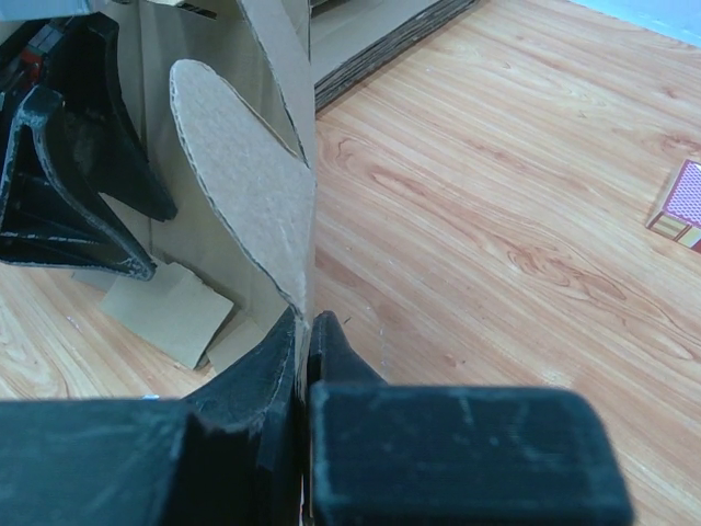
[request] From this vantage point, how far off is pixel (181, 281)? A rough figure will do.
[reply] 12 in
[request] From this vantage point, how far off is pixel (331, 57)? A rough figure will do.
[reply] 17 in
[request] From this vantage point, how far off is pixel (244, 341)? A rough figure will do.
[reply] 12 in
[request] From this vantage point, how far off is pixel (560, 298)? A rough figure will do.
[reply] 13 in
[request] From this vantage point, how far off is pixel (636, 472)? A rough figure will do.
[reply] 11 in
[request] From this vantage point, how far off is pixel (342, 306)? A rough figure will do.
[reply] 13 in
